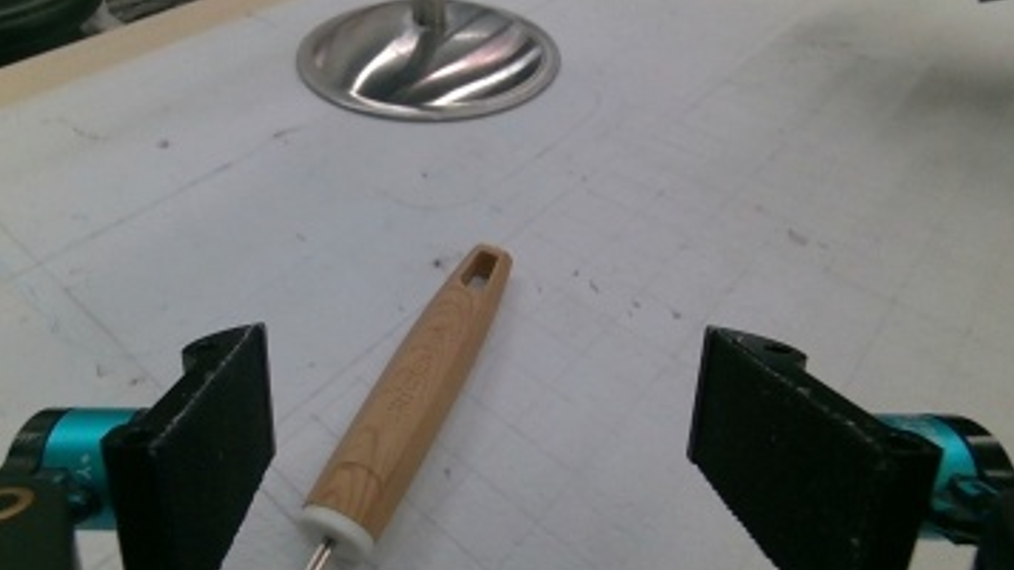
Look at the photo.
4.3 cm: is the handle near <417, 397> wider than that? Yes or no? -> no
